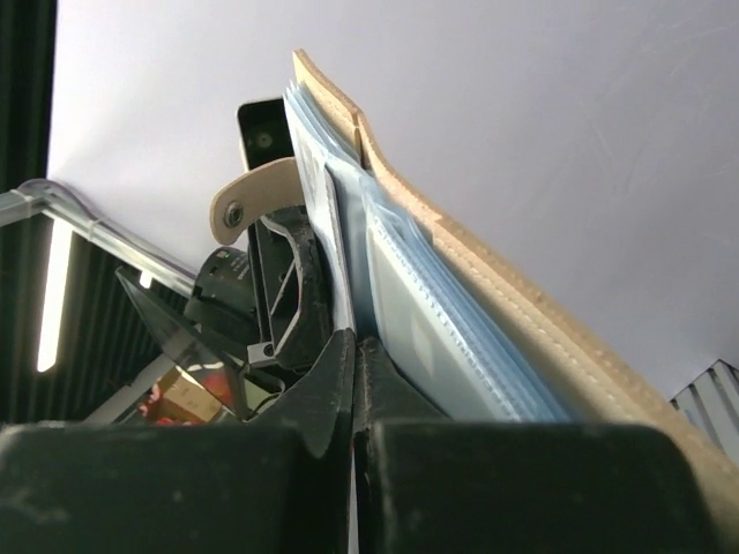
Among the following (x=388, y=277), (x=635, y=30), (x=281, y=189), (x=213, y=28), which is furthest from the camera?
(x=213, y=28)

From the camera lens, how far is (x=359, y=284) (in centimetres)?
13.2

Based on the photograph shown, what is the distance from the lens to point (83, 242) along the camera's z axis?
9.707 ft

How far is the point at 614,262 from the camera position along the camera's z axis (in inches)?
22.66

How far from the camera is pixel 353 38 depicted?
54.4 cm

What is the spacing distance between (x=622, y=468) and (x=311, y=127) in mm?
123

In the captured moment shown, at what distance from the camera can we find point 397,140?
582mm

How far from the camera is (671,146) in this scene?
507 millimetres

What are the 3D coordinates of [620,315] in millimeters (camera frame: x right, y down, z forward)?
(303, 47, 602)

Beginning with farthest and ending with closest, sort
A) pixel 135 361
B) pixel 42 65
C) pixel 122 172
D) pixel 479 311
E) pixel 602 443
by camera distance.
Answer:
pixel 135 361 → pixel 42 65 → pixel 122 172 → pixel 479 311 → pixel 602 443

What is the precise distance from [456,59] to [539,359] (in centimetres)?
51.2

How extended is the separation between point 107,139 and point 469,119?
498mm

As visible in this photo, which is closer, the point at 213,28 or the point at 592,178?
the point at 592,178

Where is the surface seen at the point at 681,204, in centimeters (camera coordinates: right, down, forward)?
(33.0, -7.6, 52.8)

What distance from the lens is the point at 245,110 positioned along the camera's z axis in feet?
0.88

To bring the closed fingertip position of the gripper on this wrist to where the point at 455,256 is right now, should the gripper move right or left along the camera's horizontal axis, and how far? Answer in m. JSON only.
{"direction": "right", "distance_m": 0.021}

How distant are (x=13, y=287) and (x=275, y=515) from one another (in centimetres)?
318.7

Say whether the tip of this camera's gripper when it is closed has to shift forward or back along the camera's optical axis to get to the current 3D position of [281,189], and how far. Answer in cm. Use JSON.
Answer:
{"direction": "forward", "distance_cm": 2.9}

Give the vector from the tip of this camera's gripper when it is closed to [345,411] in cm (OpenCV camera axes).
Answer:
(0.1, 0.3, -6.3)

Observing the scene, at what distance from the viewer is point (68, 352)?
133.89 inches

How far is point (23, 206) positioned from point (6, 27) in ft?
5.24

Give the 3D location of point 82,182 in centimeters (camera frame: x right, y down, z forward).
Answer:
(-43.3, -14.2, 74.5)

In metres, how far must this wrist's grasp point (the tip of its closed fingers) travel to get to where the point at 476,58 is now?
0.46

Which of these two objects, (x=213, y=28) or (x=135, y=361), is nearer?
(x=213, y=28)

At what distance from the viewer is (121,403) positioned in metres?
4.25

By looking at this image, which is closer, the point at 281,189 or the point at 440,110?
the point at 281,189

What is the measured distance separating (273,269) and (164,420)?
425.9 centimetres
